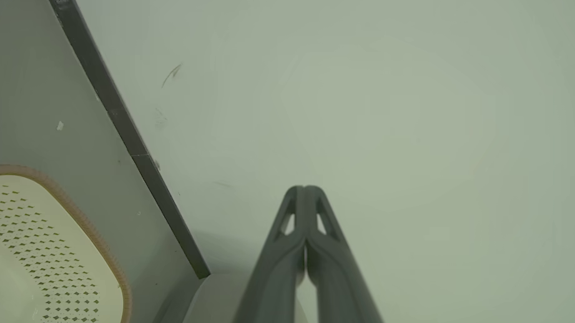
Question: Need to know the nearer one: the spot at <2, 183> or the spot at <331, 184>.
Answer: spot at <2, 183>

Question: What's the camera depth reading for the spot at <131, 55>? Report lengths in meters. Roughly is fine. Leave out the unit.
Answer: 0.56

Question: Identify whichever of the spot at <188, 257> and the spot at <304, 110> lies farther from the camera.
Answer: spot at <188, 257>

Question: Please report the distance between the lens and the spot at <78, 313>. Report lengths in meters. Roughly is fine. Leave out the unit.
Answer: 0.44

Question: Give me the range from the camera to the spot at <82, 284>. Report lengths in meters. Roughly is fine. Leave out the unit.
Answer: 0.44

